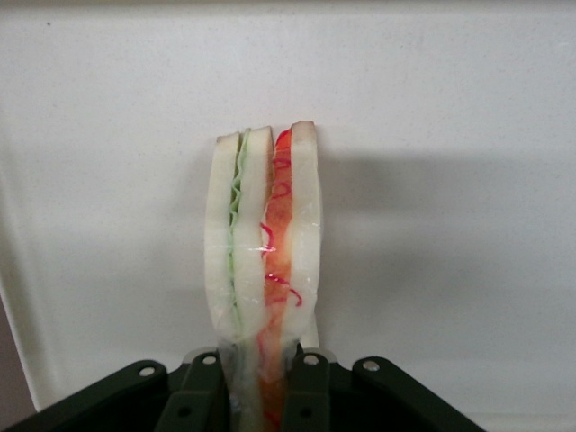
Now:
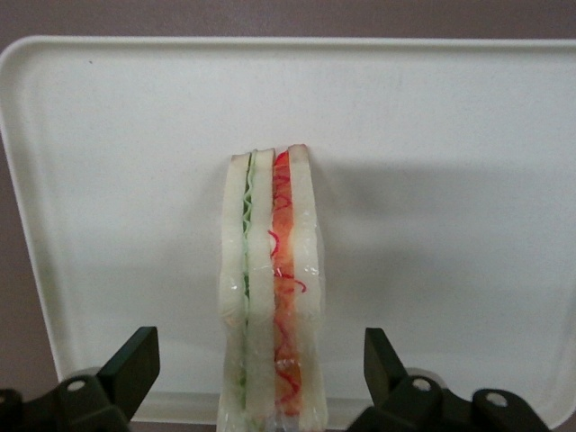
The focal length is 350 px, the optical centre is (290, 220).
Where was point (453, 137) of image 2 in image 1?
[487, 106]
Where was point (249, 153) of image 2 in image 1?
[239, 133]
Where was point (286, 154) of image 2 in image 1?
[289, 133]
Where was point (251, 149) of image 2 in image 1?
[244, 128]
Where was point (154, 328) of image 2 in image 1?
on the gripper
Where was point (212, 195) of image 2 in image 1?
[199, 183]
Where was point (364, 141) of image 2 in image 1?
[378, 114]
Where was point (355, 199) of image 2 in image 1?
[368, 185]
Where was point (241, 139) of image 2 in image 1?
[231, 115]
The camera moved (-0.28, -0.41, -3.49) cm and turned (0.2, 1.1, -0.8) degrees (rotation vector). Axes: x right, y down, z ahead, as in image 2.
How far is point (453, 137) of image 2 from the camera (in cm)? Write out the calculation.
Match in image 1: (487, 106)
Lens distortion: small
With the camera's turn undone = (487, 106) rotated by (-0.2, -1.1, 0.8) degrees = (480, 111)
Disparity in x = 480 - 453 = 27 px
Pixels from centre = 480 - 290 = 190 px
Depth = (focal length * move right - pixels from centre * move ahead) / disparity = (350 * (-0.28) - 190 * (-3.49)) / 27 = (-98 - (-663.1)) / 27 = 565.1 / 27 = 20.9 cm
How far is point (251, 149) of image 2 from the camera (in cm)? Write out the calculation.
Match in image 1: (244, 128)
Lens distortion: small
With the camera's turn undone = (244, 128) rotated by (-0.2, -1.1, 0.8) degrees = (238, 128)
Disparity in y = 128 - 149 = -21 px
Pixels from centre = 128 - 220 = -92 px
Depth = (focal length * move down - pixels from centre * move ahead) / disparity = (350 * (-0.41) - (-92) * (-3.49)) / (-21) = (-143.5 - 321.08) / (-21) = -464.58 / (-21) = 22.1 cm
